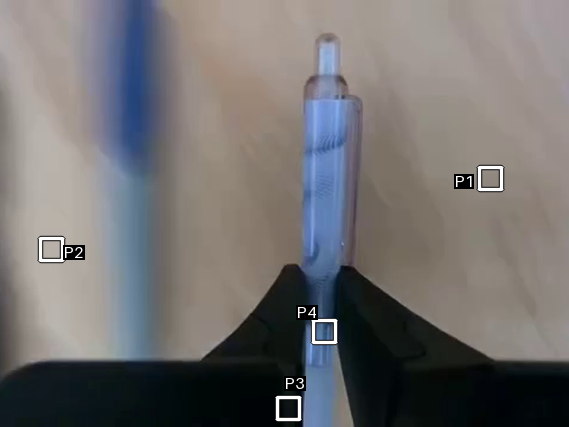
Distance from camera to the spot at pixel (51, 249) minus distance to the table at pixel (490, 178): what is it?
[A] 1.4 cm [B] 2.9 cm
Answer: B
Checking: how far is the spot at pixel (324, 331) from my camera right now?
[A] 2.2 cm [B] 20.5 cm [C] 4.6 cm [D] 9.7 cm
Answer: D
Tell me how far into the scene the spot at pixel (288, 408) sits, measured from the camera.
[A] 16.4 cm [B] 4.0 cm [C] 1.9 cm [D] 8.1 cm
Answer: B
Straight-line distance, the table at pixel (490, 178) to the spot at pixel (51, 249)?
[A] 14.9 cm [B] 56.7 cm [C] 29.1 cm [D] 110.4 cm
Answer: A
